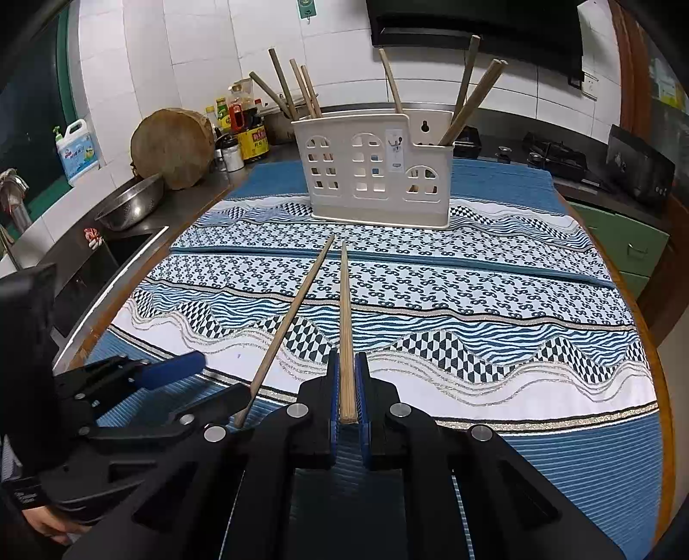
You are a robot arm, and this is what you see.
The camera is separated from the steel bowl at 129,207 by 0.55m.
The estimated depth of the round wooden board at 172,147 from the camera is 0.62m.
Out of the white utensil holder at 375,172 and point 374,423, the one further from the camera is the white utensil holder at 375,172.
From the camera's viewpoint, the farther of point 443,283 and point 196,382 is point 443,283.
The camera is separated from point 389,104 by 0.87m.
